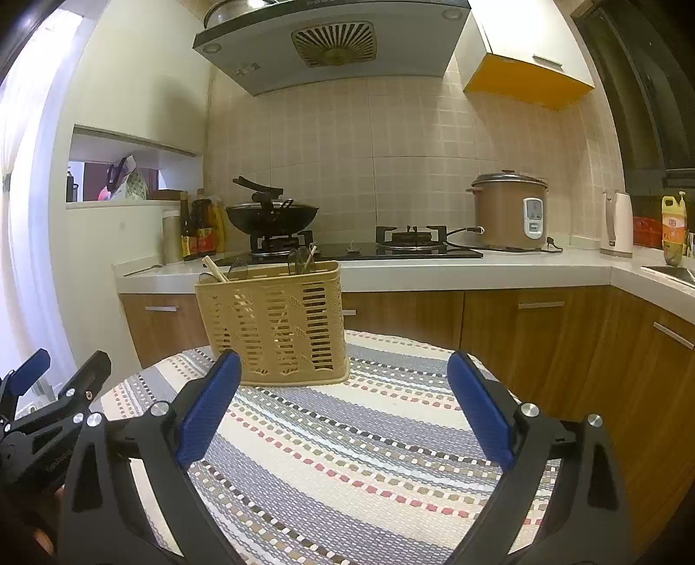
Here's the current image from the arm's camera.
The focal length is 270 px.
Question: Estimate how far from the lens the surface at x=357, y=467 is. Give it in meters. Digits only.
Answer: 0.195

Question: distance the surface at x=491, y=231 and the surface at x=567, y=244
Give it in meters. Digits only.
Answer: 0.643

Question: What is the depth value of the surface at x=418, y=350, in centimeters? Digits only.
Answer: 38.9

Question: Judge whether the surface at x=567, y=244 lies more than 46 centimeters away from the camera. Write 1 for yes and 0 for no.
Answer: 1

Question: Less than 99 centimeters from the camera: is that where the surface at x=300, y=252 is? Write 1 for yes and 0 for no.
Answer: 1

